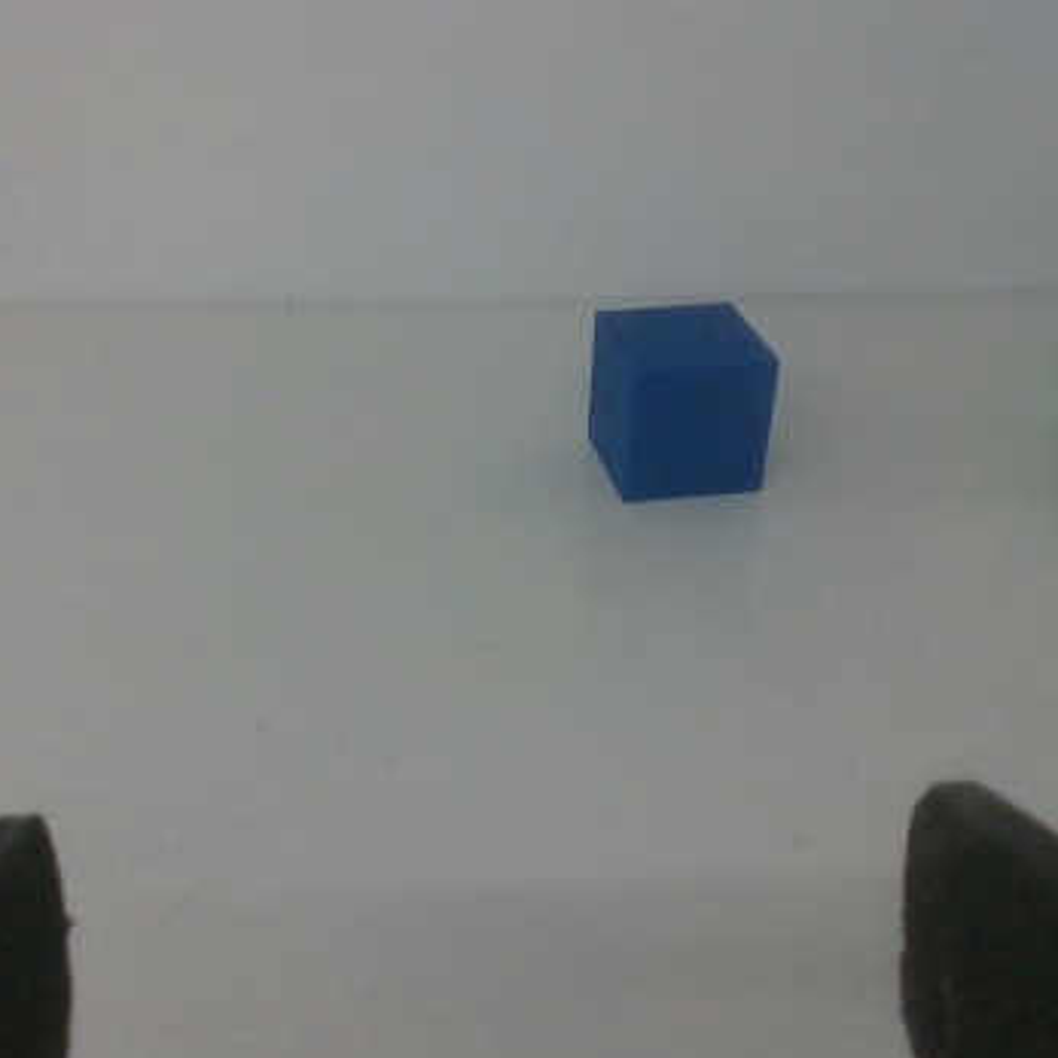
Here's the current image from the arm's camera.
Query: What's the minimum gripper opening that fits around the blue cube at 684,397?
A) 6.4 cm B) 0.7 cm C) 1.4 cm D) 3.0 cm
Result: A) 6.4 cm
